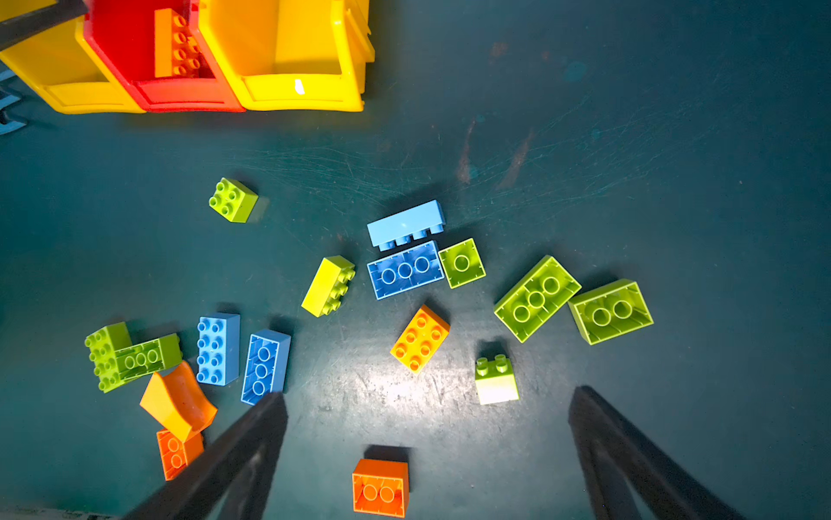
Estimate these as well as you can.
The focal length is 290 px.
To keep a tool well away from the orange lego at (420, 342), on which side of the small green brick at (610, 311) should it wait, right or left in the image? right
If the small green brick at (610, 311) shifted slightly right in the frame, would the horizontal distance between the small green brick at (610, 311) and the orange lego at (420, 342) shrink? no
